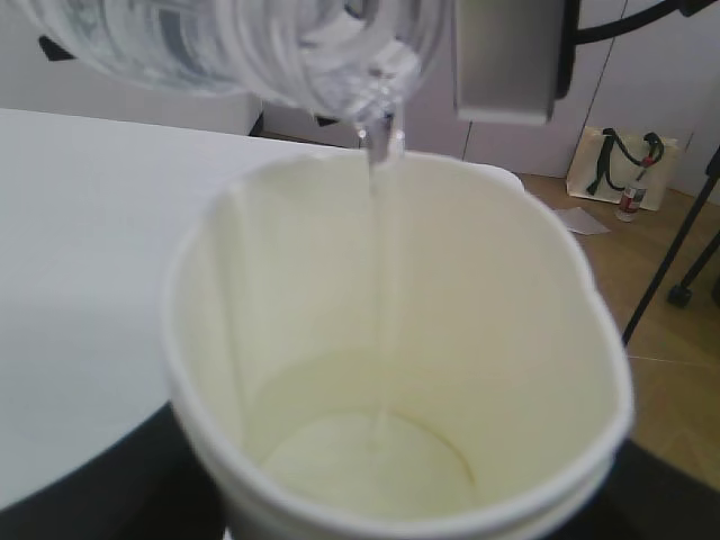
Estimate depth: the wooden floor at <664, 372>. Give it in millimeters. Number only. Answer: 1335
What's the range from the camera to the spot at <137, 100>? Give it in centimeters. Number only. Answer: 104
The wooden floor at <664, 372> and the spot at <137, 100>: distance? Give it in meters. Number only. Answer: 1.31
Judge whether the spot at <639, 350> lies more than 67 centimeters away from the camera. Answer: yes
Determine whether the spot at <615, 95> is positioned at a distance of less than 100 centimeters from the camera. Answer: no
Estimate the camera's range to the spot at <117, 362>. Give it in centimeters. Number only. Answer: 27
